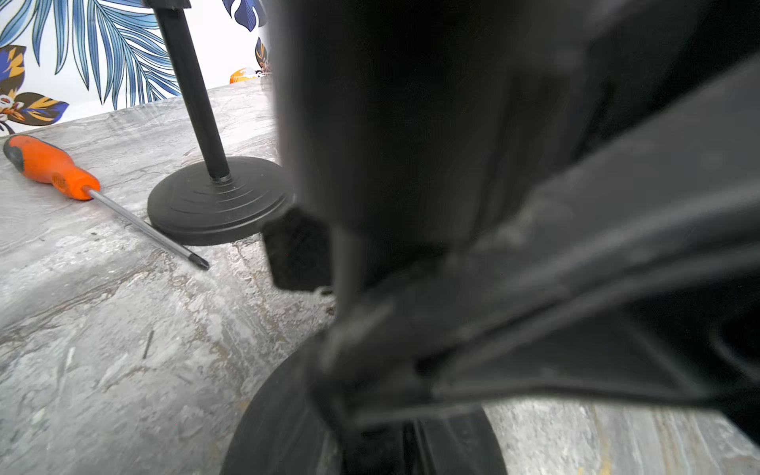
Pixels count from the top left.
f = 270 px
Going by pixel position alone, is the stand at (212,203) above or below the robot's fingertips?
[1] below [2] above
2
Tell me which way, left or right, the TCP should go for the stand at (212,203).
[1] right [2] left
2
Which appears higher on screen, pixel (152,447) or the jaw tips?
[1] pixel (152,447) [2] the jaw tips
2
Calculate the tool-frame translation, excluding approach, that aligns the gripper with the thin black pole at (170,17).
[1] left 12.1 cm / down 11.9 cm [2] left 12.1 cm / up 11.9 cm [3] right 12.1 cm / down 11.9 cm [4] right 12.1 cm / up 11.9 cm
2
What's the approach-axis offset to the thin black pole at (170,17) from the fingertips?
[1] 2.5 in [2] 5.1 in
2
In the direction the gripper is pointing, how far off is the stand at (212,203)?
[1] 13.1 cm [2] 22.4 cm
1
